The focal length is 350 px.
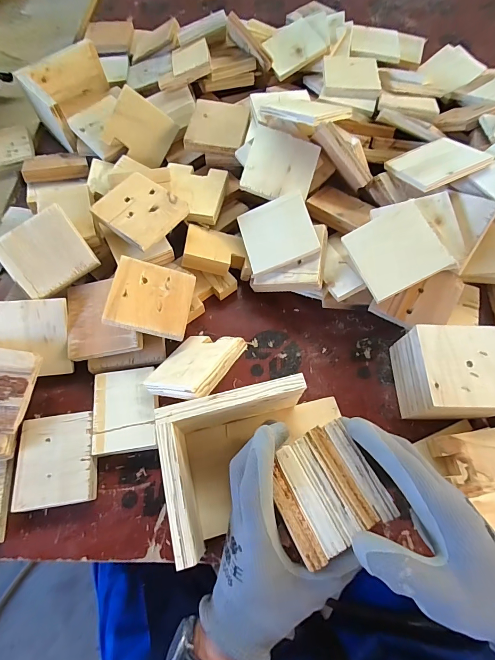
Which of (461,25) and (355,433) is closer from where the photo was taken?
(355,433)

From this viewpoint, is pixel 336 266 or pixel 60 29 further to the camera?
pixel 60 29

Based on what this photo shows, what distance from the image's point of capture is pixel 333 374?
42.9cm

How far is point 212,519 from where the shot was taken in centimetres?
35.1

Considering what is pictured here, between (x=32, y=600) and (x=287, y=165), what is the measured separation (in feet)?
3.58

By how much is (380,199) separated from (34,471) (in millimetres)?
533

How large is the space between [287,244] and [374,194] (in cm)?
16.1

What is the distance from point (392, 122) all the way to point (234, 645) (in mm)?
617

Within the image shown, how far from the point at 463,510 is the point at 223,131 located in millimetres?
528

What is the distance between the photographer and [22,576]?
843 millimetres

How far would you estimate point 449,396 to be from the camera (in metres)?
0.34

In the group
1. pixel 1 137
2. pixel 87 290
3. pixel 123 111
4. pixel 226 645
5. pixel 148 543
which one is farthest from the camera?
pixel 1 137

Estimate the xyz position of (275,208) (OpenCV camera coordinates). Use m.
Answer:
(0.037, -0.160, 0.455)

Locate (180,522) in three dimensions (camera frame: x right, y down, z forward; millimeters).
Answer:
(-54, 154, 277)

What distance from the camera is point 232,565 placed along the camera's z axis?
0.27 metres

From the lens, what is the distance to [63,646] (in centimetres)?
80.6

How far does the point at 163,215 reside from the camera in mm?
421

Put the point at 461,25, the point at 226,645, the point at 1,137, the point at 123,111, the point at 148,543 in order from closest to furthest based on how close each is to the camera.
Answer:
the point at 226,645, the point at 148,543, the point at 123,111, the point at 1,137, the point at 461,25

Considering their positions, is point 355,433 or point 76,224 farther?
point 76,224

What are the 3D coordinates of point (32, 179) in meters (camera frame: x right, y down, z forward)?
(-0.315, -0.220, 0.508)

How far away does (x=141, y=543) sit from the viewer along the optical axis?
34.8 cm

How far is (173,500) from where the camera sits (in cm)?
28.4

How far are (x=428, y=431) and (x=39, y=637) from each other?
989 mm
